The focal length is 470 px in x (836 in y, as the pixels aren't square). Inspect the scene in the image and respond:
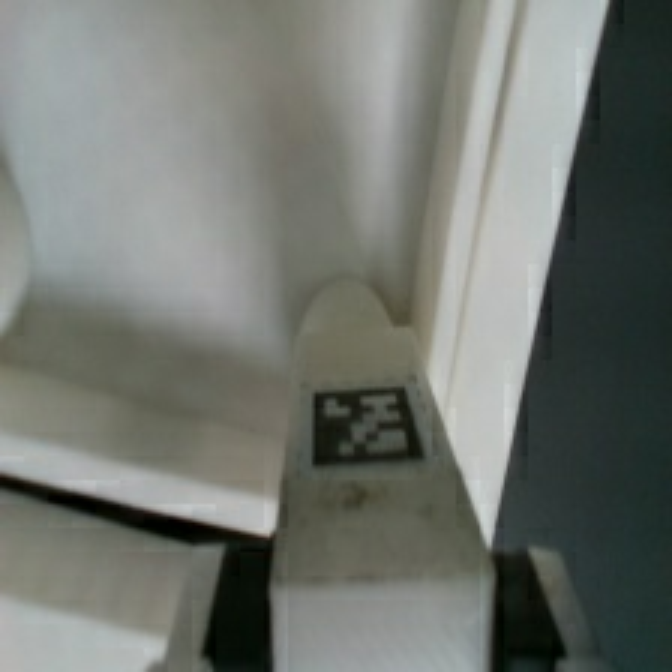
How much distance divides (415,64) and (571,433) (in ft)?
0.302

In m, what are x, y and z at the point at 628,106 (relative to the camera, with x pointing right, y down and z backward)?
(0.092, -0.040, -0.152)

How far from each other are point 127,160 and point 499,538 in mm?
143

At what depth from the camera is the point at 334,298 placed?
0.146 metres

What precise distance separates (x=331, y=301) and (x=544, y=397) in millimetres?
79

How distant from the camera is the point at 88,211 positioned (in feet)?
0.463

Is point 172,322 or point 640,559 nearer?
point 172,322

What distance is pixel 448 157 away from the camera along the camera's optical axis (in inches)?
5.44

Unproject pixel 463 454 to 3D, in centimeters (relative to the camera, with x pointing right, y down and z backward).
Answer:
(3.5, 2.0, -13.4)

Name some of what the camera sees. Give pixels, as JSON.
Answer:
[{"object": "held leg", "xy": [367, 451]}]

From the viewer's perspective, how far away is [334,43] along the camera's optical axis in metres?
0.140

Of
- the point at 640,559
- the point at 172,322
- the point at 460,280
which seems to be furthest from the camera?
the point at 640,559

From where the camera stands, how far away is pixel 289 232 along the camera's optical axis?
0.147m

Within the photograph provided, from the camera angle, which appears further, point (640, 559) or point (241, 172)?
point (640, 559)

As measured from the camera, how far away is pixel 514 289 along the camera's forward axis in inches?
5.00

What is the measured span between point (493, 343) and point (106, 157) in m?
0.115

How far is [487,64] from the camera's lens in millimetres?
120

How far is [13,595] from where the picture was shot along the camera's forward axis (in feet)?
0.441
